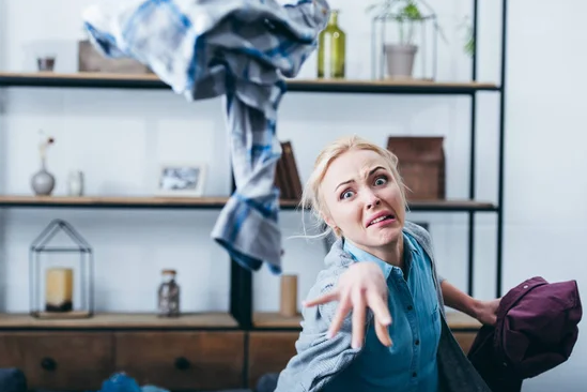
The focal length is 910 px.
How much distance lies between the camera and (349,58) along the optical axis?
3.96m

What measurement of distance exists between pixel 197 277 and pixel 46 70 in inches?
42.3

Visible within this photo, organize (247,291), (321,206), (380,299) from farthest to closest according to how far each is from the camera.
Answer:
(247,291)
(321,206)
(380,299)

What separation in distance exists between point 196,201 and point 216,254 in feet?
1.60

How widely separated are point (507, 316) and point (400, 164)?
5.96 feet

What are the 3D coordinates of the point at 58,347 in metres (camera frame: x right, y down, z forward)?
(-0.89, 0.58, 3.46)

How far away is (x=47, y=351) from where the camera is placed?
3464 mm

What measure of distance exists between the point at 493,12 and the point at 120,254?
1.92 m

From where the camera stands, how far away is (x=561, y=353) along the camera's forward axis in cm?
194

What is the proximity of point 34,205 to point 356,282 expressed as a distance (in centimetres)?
243

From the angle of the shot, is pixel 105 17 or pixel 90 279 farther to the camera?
pixel 90 279

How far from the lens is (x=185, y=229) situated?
392cm

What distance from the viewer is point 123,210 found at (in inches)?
153

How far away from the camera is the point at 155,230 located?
391cm

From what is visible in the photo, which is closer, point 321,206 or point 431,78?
point 321,206

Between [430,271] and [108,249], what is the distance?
7.24 ft

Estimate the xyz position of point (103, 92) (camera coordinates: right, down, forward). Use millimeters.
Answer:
(-808, -438, 3863)

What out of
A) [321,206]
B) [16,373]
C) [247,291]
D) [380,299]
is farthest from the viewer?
[247,291]

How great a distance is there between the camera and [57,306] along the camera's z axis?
3.60 meters

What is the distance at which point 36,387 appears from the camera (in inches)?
137

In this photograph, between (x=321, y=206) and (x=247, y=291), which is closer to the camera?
(x=321, y=206)

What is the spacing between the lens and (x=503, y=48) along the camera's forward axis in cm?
362

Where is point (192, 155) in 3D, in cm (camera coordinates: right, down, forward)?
(-43, -17, 389)
